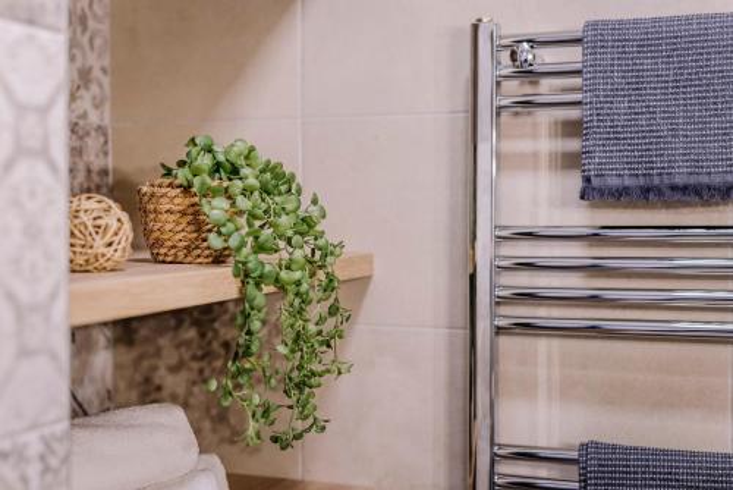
**What is the depth value of the woven basket planter in m?**
1.95

**Which one is more distant from the lens: the trailing green plant or the spot at pixel [161, 322]?**
spot at pixel [161, 322]

**Looking at this photo, what's the depth of the wooden shelf at [166, 288] in m?**
1.75

